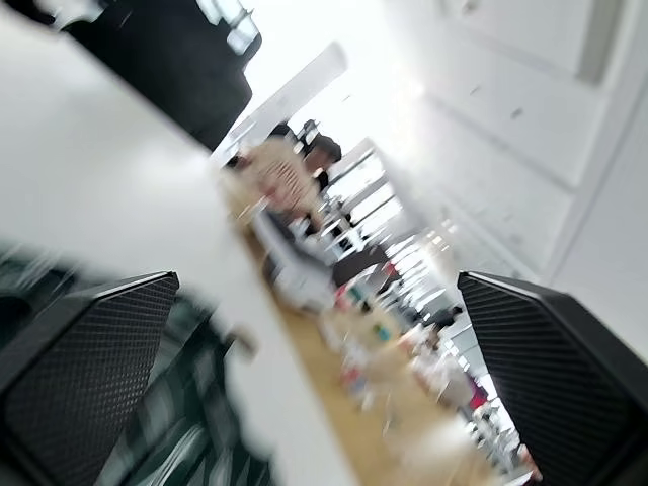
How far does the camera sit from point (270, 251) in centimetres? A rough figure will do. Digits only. 61
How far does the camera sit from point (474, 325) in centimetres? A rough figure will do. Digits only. 9
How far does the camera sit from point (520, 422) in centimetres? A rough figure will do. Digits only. 7
